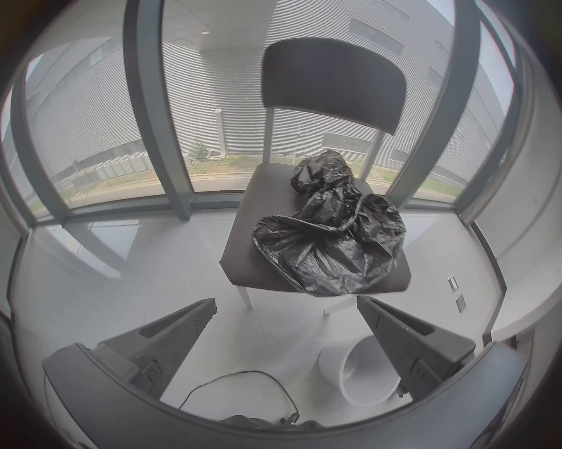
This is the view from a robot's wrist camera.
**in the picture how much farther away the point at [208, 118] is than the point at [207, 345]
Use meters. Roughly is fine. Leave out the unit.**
0.08

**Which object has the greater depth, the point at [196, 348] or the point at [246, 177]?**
point at [246, 177]

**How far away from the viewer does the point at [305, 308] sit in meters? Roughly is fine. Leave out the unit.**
0.59

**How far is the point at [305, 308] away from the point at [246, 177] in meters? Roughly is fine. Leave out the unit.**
0.74

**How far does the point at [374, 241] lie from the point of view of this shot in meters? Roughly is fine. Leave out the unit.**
0.25

